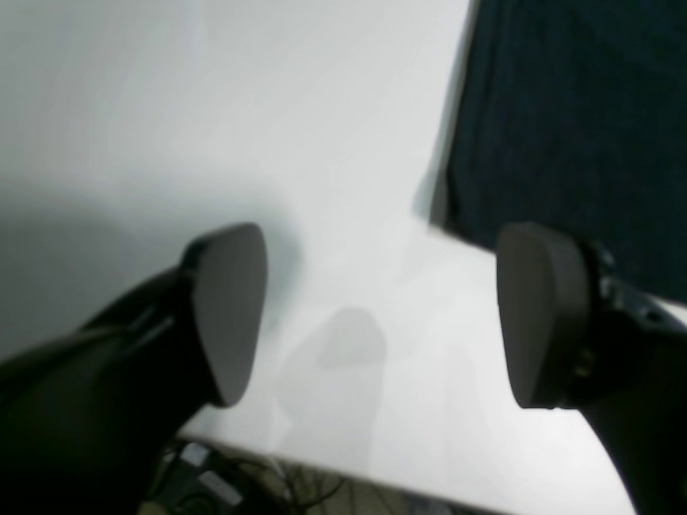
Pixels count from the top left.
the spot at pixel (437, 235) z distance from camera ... 6.9 in.
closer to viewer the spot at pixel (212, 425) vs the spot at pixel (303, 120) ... The spot at pixel (212, 425).
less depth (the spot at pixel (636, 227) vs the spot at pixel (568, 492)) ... The spot at pixel (568, 492).
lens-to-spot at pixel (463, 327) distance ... 6.7 in.
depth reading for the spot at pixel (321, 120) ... 7.0 in.
